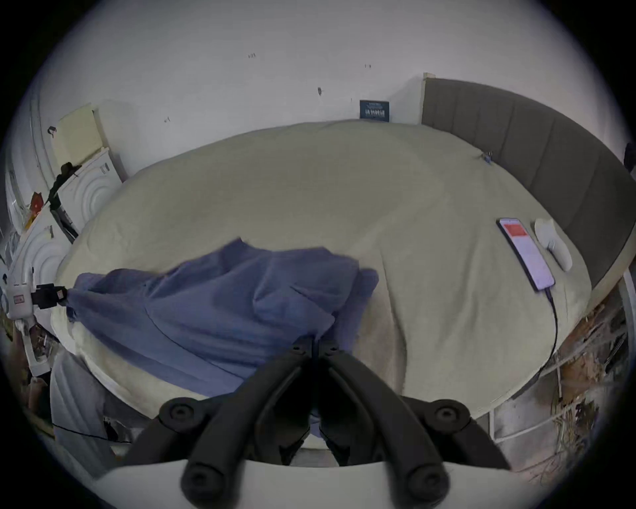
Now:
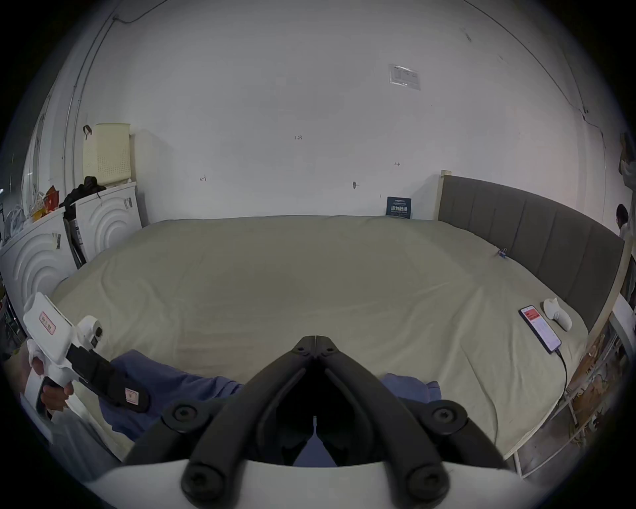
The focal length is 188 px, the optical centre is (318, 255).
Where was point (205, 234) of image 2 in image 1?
[170, 168]
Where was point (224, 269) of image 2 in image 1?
[170, 192]
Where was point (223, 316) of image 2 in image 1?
[155, 228]
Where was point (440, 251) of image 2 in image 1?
[402, 146]
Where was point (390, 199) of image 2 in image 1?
[363, 102]
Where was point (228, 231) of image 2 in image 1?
[189, 159]
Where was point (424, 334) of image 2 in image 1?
[326, 222]
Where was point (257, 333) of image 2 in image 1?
[171, 234]
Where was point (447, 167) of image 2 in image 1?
[429, 70]
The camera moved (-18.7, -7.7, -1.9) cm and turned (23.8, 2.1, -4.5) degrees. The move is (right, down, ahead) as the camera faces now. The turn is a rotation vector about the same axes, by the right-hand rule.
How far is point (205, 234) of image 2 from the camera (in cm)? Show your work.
In image 1: (170, 168)
Lens distortion: too large to triangulate
Depth ≈ 77.4 cm
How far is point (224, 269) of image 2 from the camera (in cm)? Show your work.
In image 1: (170, 192)
Lens distortion: too large to triangulate
Depth ≈ 47.7 cm
